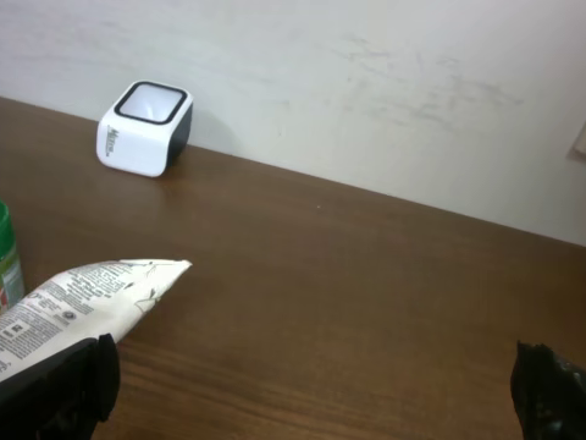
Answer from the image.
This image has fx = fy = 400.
Along the viewing direction, how far away is the point at (266,418)? (Unit: cm) Round it. Answer: 26 centimeters
Check whether the point at (421,225) lies at a greater depth than the point at (143,257). Answer yes or no. Answer: Yes
dist the point at (143,257) to the point at (187,205)? (Unit: cm) Round it. Answer: 11 centimeters
Check: the point at (150,149) nearer than 100 centimeters to camera? Answer yes or no. Answer: Yes
Who's farther from the camera here, the point at (342,154) or the point at (564,287)? Answer: The point at (342,154)
What's the distance to the point at (187,205) from the camera position? (Unit: cm) Round it. Answer: 48 centimeters
